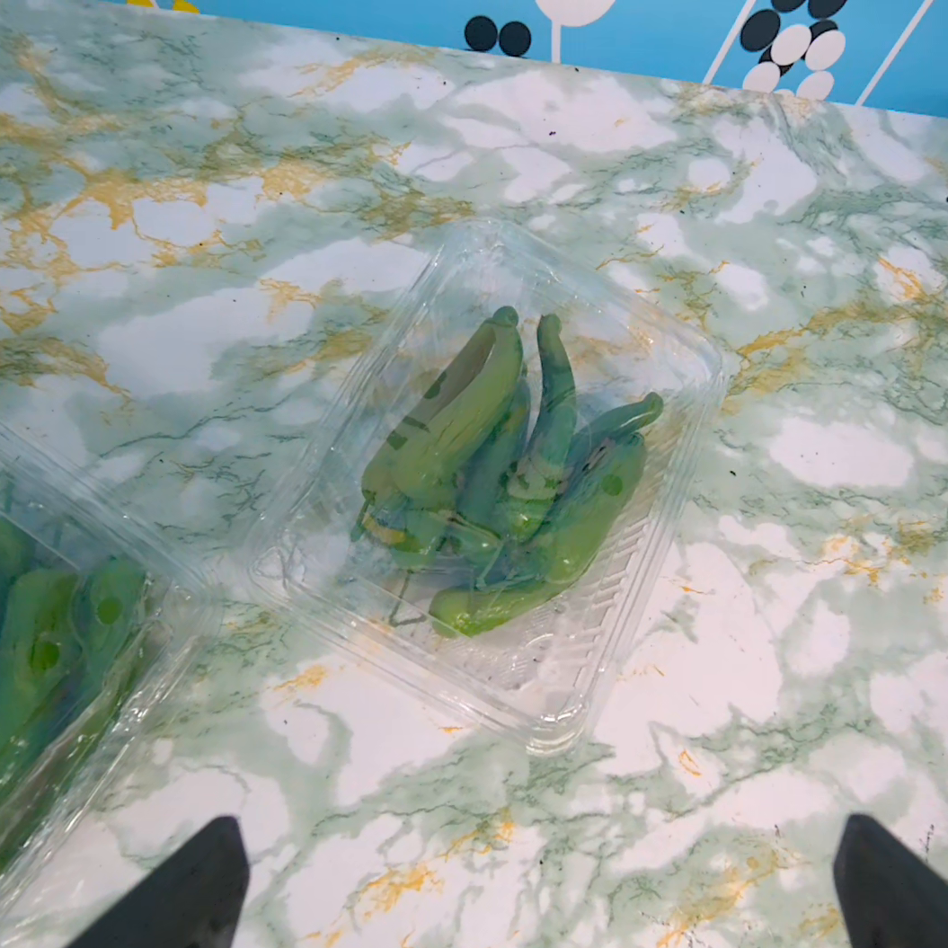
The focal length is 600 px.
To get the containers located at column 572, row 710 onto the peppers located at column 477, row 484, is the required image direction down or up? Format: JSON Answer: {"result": "up"}
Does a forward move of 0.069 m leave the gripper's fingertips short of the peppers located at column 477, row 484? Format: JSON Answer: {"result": true}
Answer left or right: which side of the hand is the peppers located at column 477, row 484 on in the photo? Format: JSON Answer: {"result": "left"}
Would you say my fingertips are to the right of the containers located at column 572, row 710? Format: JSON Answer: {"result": false}
